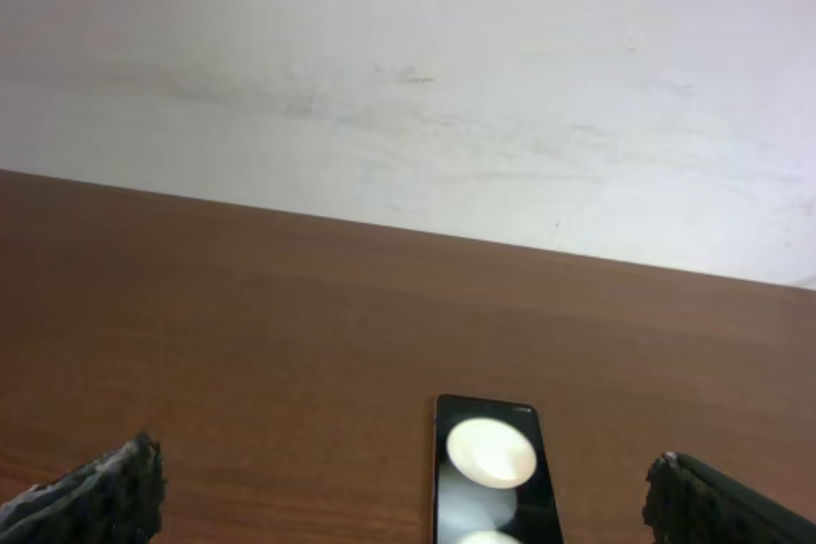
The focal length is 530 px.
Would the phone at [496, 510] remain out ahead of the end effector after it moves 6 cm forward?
yep

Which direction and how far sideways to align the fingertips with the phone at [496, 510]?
4.5 cm to the right

